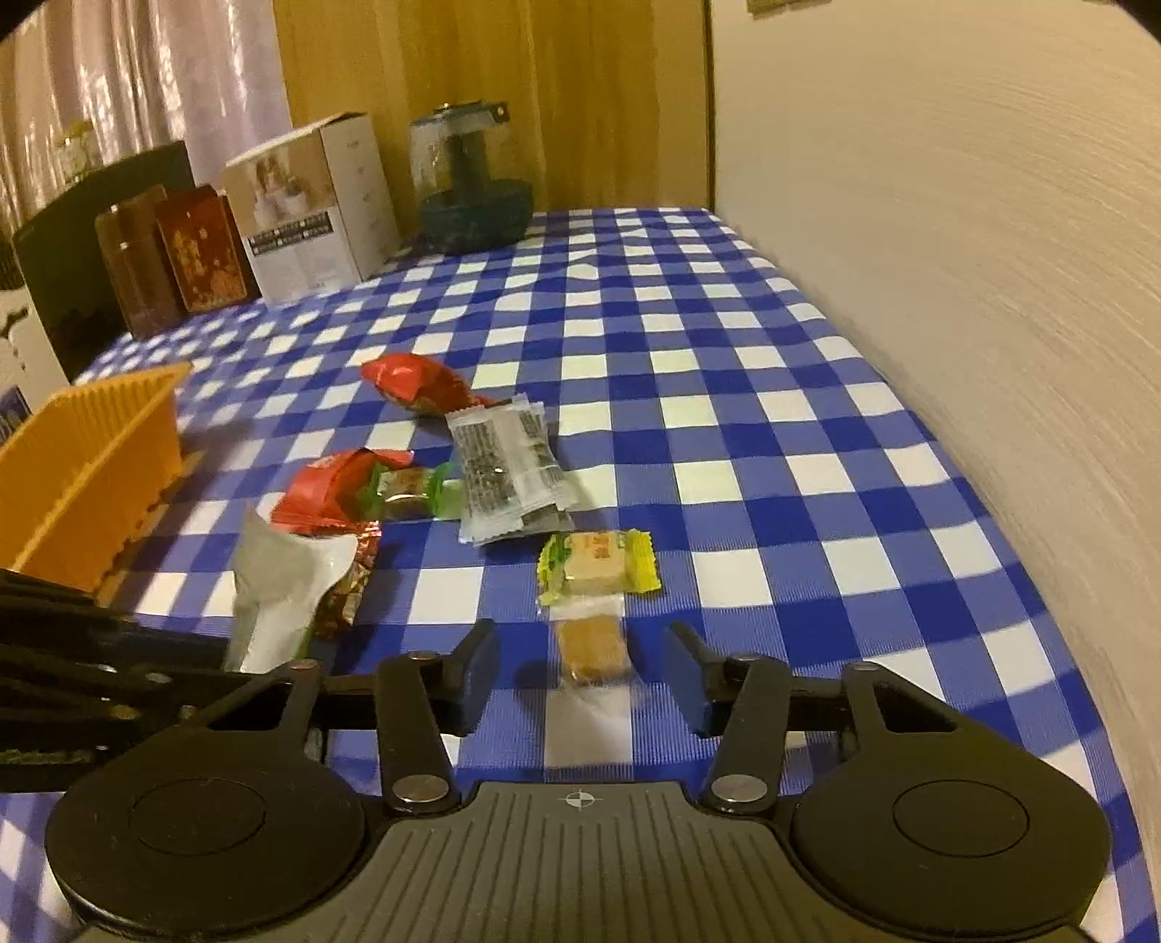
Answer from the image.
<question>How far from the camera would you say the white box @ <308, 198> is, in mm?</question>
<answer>The camera sees the white box @ <308, 198> at a depth of 433 millimetres.</answer>
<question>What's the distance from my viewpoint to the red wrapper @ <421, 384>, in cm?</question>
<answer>The red wrapper @ <421, 384> appears at a camera distance of 25.8 centimetres.</answer>
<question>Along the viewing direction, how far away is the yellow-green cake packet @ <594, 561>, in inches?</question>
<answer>The distance between the lens and the yellow-green cake packet @ <594, 561> is 7.8 inches.</answer>
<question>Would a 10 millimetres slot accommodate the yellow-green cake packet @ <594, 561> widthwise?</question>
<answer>nope</answer>
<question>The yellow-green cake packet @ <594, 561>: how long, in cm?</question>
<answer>Lengthwise, the yellow-green cake packet @ <594, 561> comes in at around 4.5 centimetres.</answer>
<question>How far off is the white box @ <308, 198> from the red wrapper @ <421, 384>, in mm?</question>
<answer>The distance from the red wrapper @ <421, 384> to the white box @ <308, 198> is 359 millimetres.</answer>
